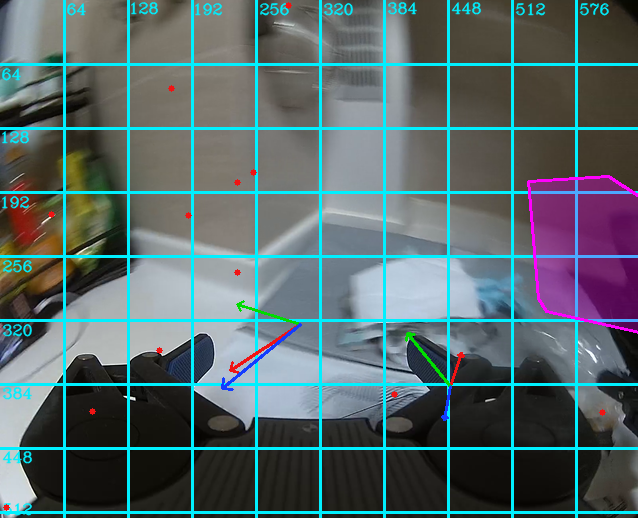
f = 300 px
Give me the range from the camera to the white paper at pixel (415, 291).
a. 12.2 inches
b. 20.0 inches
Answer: a
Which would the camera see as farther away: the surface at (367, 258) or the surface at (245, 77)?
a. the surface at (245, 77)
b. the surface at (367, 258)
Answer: b
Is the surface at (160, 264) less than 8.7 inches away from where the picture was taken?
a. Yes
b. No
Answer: b
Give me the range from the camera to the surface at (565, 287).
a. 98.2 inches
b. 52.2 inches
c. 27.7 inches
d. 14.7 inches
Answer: d
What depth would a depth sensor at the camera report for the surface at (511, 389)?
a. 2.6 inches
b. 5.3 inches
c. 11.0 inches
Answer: a
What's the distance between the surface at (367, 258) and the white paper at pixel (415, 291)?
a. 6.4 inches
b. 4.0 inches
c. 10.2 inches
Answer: a
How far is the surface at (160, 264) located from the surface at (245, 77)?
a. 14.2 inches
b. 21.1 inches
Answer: a
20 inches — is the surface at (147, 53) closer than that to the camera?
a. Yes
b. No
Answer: a
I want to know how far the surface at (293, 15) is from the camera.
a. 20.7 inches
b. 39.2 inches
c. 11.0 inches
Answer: c
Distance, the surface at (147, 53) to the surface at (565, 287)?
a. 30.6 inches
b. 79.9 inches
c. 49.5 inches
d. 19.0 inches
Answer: a
